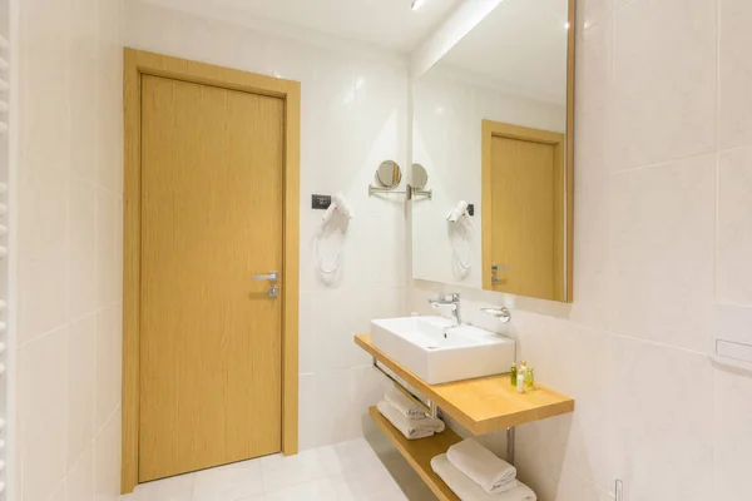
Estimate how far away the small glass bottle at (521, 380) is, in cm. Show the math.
Endpoints: (521, 368), (521, 392)
True span ≈ 8.7 cm
Span in pixels = 392 - 368 = 24 px
Focal length ≈ 350 px
Distance = focal length · true span / span in pixels = 350 · 8.7 / 24 = 126.9 cm
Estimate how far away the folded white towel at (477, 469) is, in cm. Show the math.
Endpoints: (450, 445), (508, 484)
True span ≈ 26.5 cm
Span in pixels = √((508 - 450)² + (484 - 445)²) = 70 px
Distance = focal length · true span / span in pixels = 350 · 26.5 / 70 = 132.5 cm
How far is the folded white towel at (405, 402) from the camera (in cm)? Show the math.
Endpoints: (388, 390), (424, 417)
True span ≈ 24.1 cm
Span in pixels = √((424 - 388)² + (417 - 390)²) = 45 px
Distance = focal length · true span / span in pixels = 350 · 24.1 / 45 = 187.4 cm
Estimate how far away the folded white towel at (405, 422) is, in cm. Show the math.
Endpoints: (376, 406), (442, 431)
True span ≈ 35.9 cm
Span in pixels = √((442 - 376)² + (431 - 406)²) = 71 px
Distance = focal length · true span / span in pixels = 350 · 35.9 / 71 = 177.0 cm
